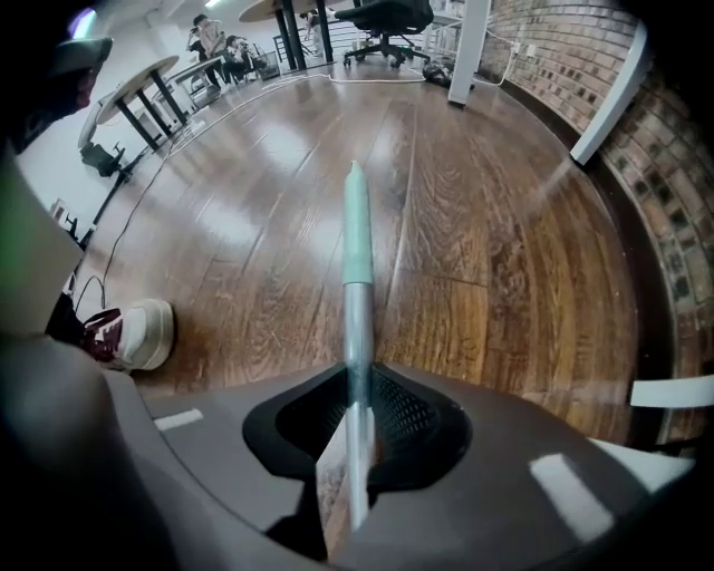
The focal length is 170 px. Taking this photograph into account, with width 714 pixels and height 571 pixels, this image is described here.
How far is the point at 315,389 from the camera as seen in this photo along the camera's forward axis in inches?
2.89

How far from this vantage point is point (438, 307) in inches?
5.87

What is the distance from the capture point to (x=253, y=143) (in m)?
0.288

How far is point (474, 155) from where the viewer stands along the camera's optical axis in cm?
22.0

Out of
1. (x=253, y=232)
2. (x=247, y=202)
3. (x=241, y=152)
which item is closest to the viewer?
(x=253, y=232)

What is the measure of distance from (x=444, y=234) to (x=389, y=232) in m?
0.062

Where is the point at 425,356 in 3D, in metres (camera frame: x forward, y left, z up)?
(0.137, -0.059, -0.067)

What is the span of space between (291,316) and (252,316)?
0.047 metres

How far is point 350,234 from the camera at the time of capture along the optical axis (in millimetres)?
121

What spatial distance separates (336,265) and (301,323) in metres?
0.067

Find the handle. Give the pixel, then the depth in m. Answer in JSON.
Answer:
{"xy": [357, 239], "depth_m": 0.119}

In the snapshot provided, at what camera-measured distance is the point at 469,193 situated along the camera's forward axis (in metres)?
0.191

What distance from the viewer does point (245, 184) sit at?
232 millimetres

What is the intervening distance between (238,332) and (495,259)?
29.6 cm

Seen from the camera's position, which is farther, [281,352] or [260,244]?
[260,244]

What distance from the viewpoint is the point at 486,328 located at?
13.8cm

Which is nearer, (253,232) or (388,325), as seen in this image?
(388,325)

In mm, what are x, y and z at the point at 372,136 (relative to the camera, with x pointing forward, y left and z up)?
(247, -24, 260)
